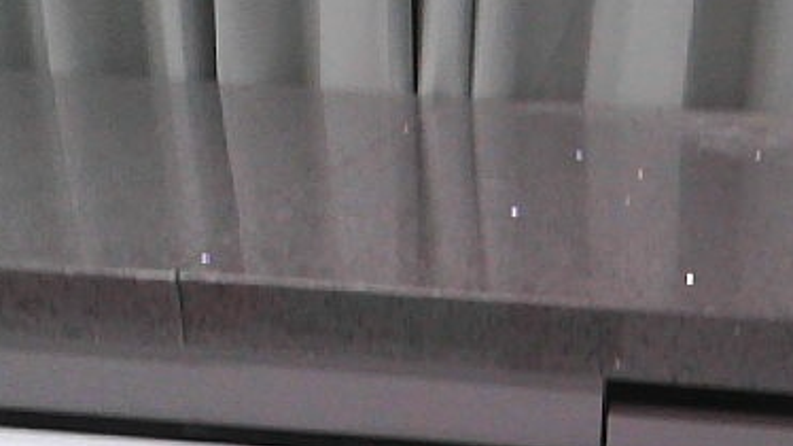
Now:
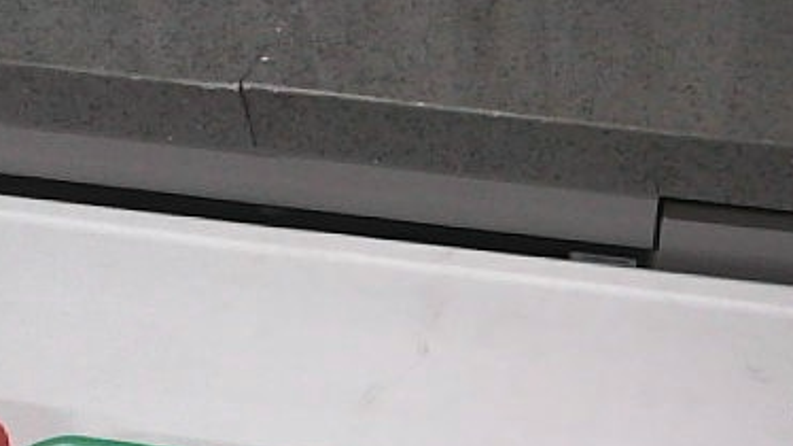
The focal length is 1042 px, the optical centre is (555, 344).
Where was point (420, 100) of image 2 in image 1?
[360, 286]
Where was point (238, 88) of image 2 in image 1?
[174, 278]
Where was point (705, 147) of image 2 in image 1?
[648, 322]
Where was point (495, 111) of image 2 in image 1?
[435, 294]
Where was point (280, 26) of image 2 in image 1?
[224, 239]
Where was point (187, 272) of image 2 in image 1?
out of view
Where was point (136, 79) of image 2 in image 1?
[67, 273]
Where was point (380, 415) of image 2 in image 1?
out of view
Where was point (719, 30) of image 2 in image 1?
[656, 247]
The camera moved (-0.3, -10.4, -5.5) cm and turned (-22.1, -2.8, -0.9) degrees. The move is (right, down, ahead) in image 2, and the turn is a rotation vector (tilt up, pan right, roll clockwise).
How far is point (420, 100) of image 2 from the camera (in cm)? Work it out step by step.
Same point in image 1: (360, 286)
Lens distortion: small
With the camera's turn undone = (360, 286) rotated by (22.1, 2.8, 0.9) degrees = (400, -149)
Disparity in y = -149 − 100 = -249 px
Pixels from centre = -149 − 344 = -493 px
Depth = (focal length × move down − pixels from centre × move ahead) ÷ disparity = (1042 × (-10.4) − (-493) × (-5.5)) ÷ (-249) = (-10836.8 − 2711.5) ÷ (-249) = -13548.3 ÷ (-249) = 54.4 cm
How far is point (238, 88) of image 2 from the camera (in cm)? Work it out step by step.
Same point in image 1: (174, 278)
Lens distortion: small
With the camera's turn undone = (174, 278) rotated by (22.1, 2.8, 0.9) degrees = (198, -159)
Disparity in y = -159 − 88 = -247 px
Pixels from centre = -159 − 344 = -503 px
Depth = (focal length × move down − pixels from centre × move ahead) ÷ disparity = (1042 × (-10.4) − (-503) × (-5.5)) ÷ (-247) = (-10836.8 − 2766.5) ÷ (-247) = -13603.3 ÷ (-247) = 55.1 cm
